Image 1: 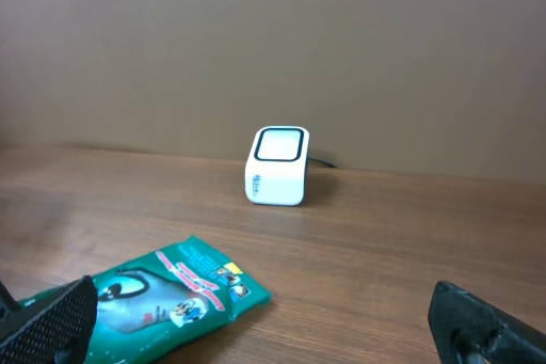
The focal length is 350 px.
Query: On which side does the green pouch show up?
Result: Left
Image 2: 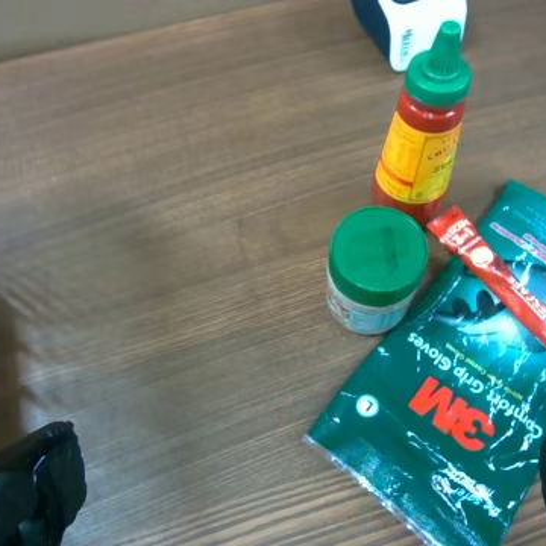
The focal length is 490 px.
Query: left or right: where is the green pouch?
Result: Right
